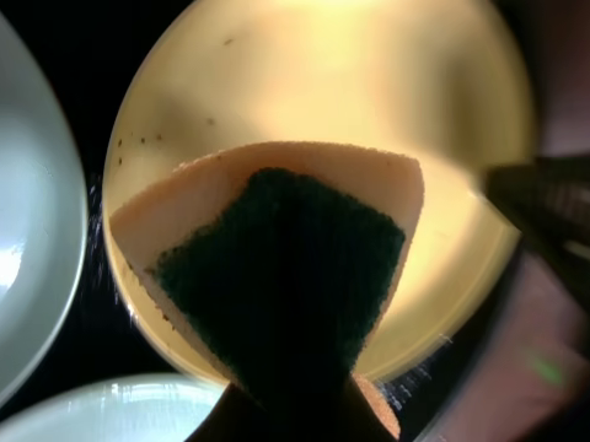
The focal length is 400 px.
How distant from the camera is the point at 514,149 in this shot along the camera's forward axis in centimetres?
20.4

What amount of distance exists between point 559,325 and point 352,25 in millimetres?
265

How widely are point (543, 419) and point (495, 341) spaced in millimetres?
123

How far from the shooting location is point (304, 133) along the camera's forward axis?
16.8cm

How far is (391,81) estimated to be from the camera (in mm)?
175

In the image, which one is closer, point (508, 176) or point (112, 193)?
point (112, 193)

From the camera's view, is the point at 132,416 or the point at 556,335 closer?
the point at 132,416

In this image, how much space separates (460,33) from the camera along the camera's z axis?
0.583 ft

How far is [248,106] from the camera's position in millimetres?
157

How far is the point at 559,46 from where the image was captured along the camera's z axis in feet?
0.675

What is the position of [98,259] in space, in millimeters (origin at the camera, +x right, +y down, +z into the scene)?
(-74, 14, 149)

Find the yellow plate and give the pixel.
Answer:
(325, 85)

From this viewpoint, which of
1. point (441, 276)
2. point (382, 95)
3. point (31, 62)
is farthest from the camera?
point (441, 276)

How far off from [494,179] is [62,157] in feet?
0.616

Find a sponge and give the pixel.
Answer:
(263, 195)

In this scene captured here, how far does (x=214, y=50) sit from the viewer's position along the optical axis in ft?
0.476

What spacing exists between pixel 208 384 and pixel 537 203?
167 mm

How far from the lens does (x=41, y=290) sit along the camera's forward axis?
144 millimetres

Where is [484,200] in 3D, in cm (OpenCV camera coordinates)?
(10.0, -1.1, 21.1)
